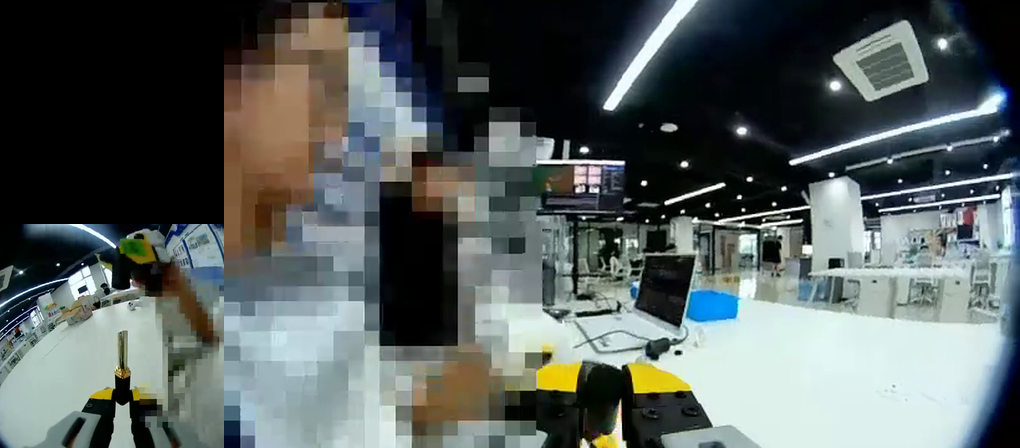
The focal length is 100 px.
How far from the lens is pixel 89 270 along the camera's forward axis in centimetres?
447.5

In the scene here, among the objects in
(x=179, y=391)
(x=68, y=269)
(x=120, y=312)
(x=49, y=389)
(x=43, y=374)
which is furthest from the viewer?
(x=68, y=269)

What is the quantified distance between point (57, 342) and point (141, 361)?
57.7 cm

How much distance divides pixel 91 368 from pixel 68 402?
0.385 feet

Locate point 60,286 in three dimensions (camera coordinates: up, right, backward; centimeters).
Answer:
(325.3, -342.6, -521.0)

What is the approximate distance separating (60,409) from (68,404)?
0.094ft

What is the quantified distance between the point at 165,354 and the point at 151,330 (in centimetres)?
13.6

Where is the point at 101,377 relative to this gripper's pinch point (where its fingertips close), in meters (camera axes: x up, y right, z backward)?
(-0.043, -0.037, -0.104)

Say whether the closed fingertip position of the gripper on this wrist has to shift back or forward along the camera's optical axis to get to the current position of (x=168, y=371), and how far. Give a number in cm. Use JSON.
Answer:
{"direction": "forward", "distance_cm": 4.8}

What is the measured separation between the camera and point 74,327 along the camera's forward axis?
2.440 feet

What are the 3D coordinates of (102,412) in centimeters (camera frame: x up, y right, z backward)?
(-5.7, -0.9, -5.8)

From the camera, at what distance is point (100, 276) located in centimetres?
450.8

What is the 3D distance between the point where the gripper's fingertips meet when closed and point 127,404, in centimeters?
6.8

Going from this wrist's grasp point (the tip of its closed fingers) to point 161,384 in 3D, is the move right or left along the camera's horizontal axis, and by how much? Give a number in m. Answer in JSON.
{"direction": "right", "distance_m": 0.082}

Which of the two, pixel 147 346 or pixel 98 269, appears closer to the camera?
pixel 147 346

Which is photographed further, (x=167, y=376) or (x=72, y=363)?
(x=72, y=363)

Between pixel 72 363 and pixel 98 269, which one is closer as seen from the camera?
pixel 72 363

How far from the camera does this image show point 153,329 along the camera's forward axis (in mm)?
329

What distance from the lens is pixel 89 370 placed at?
26.1cm

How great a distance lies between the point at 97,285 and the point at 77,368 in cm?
537.8

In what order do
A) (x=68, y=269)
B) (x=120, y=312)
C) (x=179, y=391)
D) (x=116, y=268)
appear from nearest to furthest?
(x=116, y=268) → (x=179, y=391) → (x=120, y=312) → (x=68, y=269)

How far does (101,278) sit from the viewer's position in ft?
14.939

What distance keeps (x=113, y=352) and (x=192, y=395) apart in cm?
24.0

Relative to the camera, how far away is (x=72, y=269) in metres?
4.125

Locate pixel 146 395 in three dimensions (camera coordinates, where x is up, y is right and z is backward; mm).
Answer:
(-58, 33, -80)

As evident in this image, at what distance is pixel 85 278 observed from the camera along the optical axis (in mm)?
4776

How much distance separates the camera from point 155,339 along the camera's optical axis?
27.8cm
